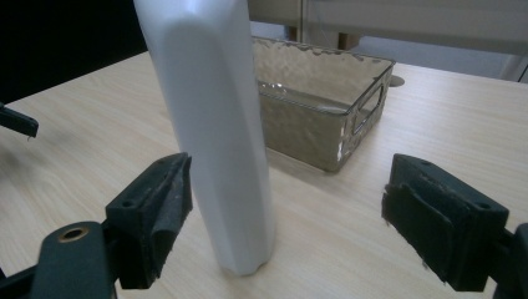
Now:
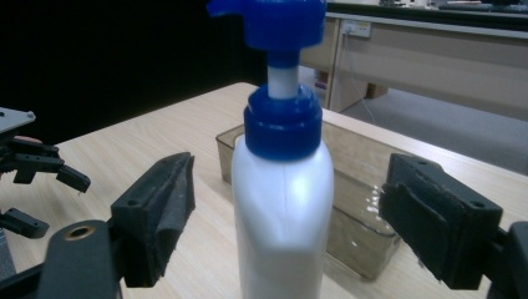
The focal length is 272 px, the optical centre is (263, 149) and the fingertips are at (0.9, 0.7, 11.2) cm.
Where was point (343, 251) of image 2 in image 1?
[304, 150]
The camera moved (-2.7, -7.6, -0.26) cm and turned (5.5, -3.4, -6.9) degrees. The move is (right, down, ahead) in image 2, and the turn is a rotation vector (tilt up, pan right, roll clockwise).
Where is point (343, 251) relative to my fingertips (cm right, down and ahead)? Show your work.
Match in image 1: (304, 150)
Lens distortion: small
Corrected for the turn = (304, 150) rotated by (-5.5, 3.4, 6.9) degrees = (319, 182)
Shift in y = 182 - 251 = -69 px
Pixels from centre = 182 - 149 = 33 px
Depth = (focal length × move down - pixels from centre × move ahead) / shift = (272 × (-7.6) - 33 × (-0.26)) / (-69) = (-2067.2 - (-8.58)) / (-69) = -2058.62 / (-69) = 29.8 cm
Right of the camera = (x - centre x) × depth / focal length = (343 - 263) × 29.8 / 272 = 8.8 cm
Down from the camera = (y - centre y) × depth / focal length = (251 - 149) × 29.8 / 272 = 11.2 cm
Offset = (right, down, depth) - fingertips = (8.8, 11.2, 29.8) - (0.9, 0.7, 11.2) = (7.9, 10.5, 18.6) cm
Would the fingertips close on that exact spot? no
